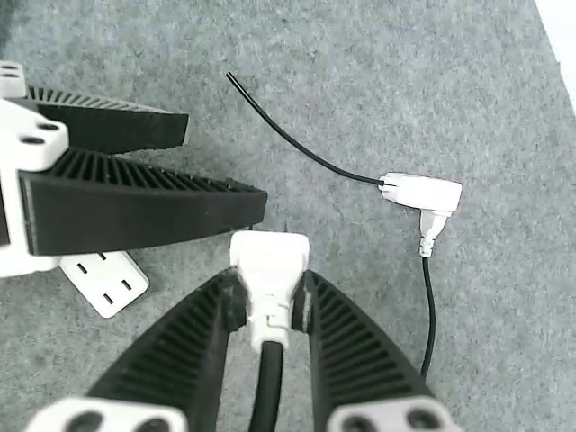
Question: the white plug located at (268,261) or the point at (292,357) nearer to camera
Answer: The white plug located at (268,261).

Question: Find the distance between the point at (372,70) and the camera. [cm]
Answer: About 29.8 cm.

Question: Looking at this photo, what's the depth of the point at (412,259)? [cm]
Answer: About 31.0 cm.

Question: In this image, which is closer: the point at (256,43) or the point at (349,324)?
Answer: The point at (349,324).

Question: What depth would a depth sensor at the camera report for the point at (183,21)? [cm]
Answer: About 25.6 cm.

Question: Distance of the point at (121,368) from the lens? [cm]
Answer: About 8.3 cm.

